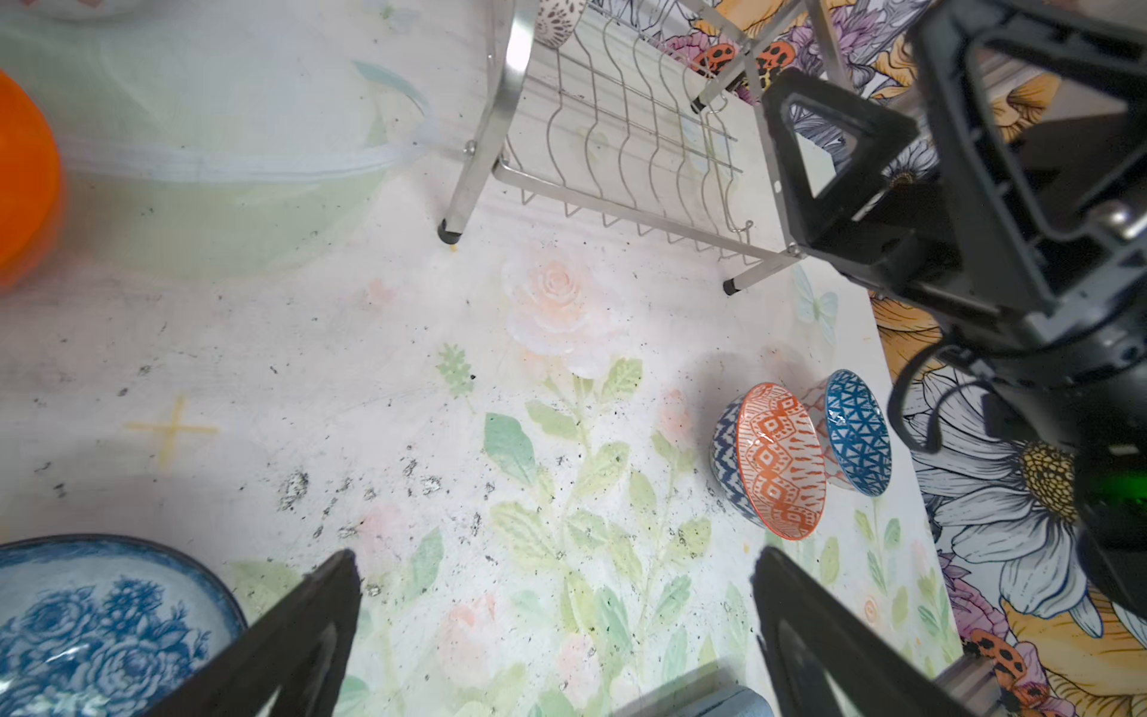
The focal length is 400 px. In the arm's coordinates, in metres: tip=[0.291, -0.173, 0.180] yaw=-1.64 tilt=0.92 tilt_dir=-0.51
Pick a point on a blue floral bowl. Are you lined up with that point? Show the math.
Blue floral bowl: at (117, 616)
Going straight down, the gripper lands at: (411, 532)
Offset right in the image ~ -0.113 m
Offset up in the image ~ -0.024 m
Image right, in the arm's axes = (cos(yaw), sin(yaw)) = (cos(-1.64), sin(-1.64)) = (-0.069, -0.998)
Image up, in the arm's axes = (-sin(yaw), cos(yaw)) = (0.998, -0.069)
Move = offset right * image right + offset up * image up = -0.113 * (-0.069, -0.998) + (-0.024) * (0.998, -0.069) = (-0.016, 0.114) m
Goal = tip + move = (0.291, -0.173) + (-0.016, 0.114) = (0.275, -0.059) m
Distance to move = sqrt((-0.016)**2 + 0.114**2) = 0.115 m
Lined up (within 0.02 m)? 0.115 >= 0.02, so no
